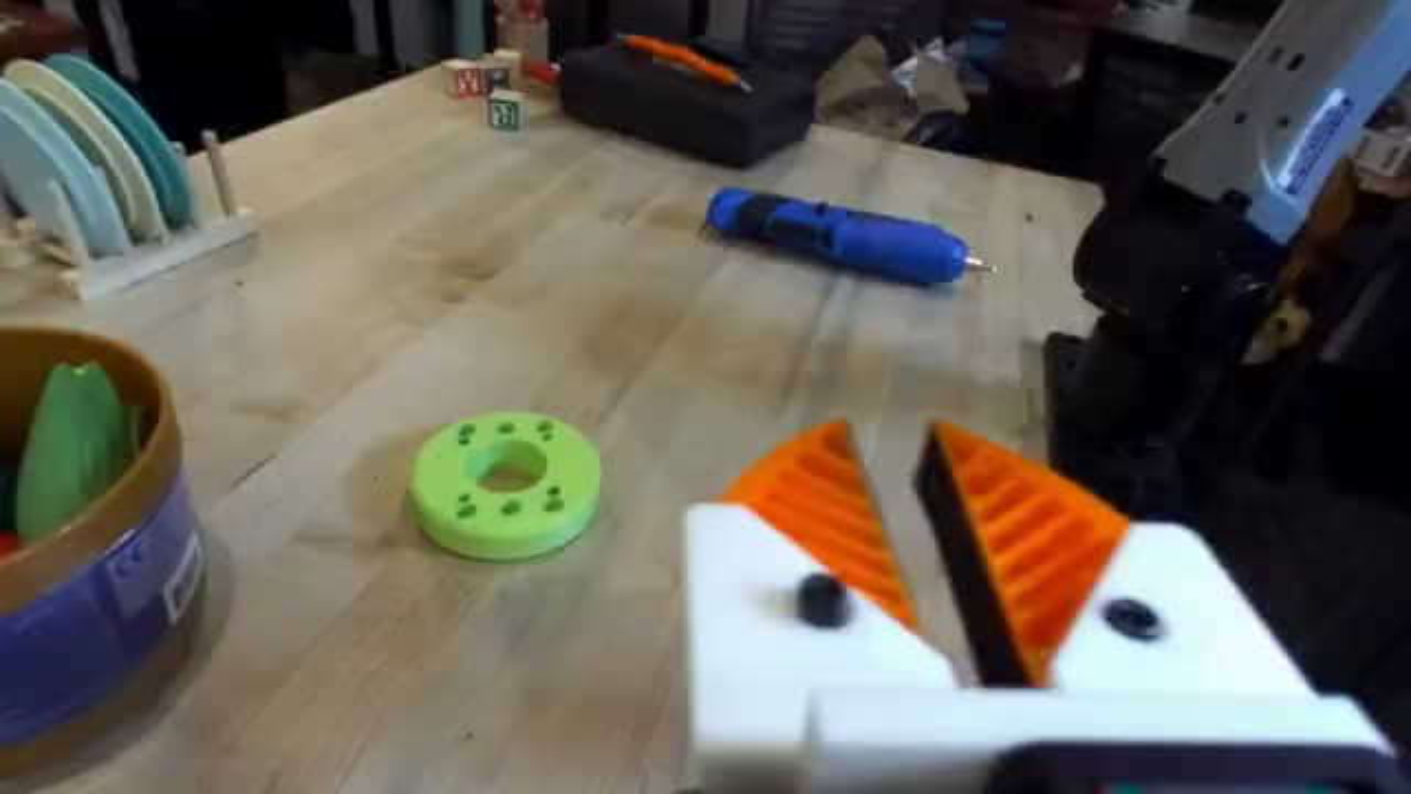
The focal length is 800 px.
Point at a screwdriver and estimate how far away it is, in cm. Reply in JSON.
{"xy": [838, 234], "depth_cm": 61.9}
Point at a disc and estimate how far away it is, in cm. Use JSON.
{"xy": [505, 479], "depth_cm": 39.8}
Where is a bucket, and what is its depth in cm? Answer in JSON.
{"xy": [89, 585], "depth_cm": 23.3}
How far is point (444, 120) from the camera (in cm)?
81.2
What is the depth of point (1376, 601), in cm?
144.1
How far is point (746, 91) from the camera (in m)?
0.78
